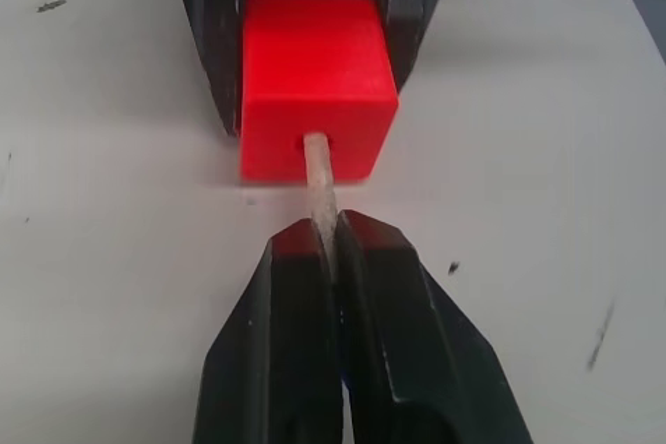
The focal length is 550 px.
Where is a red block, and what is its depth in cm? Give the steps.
Pixel: (317, 74)
Edges: (243, 86), (395, 90)
Size in pixels = sqrt((395 - 243)^2 + (90 - 86)^2) = 152 px
Actual size ≈ 2.8 cm
Depth = focal length * actual size / size in pixels = 550 * 2.8 / 152 = 10.1 cm
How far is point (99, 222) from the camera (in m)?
0.114
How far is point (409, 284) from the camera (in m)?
0.071
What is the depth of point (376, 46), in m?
0.105
